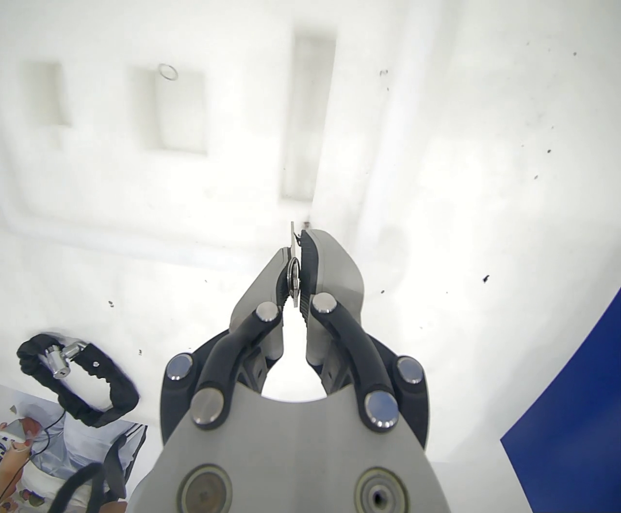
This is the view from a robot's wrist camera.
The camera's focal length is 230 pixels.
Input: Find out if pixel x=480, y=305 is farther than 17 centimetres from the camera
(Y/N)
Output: Y
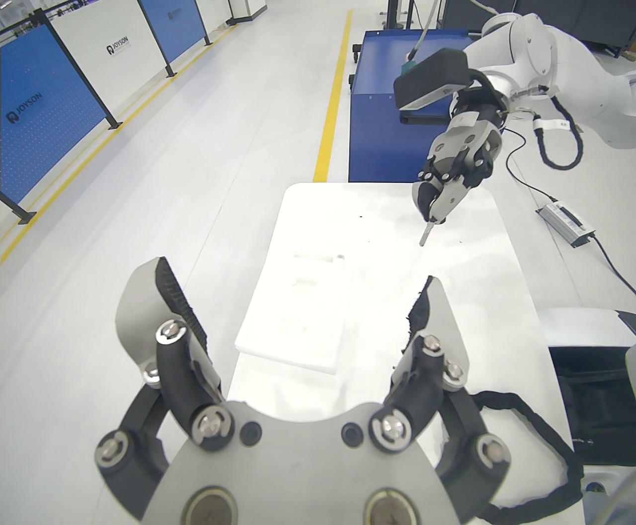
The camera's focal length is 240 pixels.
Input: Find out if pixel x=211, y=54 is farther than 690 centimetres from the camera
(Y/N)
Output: N
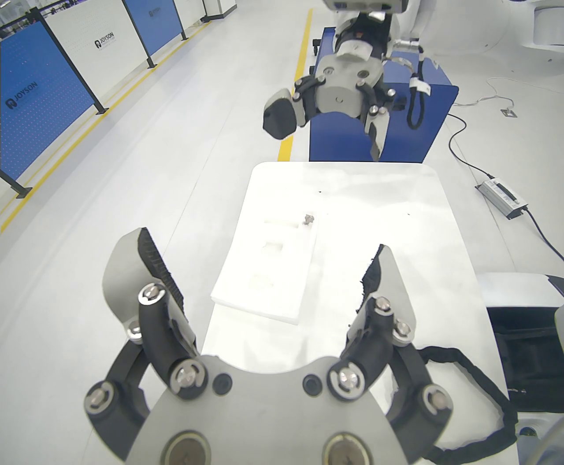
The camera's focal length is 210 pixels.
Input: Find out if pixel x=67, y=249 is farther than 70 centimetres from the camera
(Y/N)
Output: Y
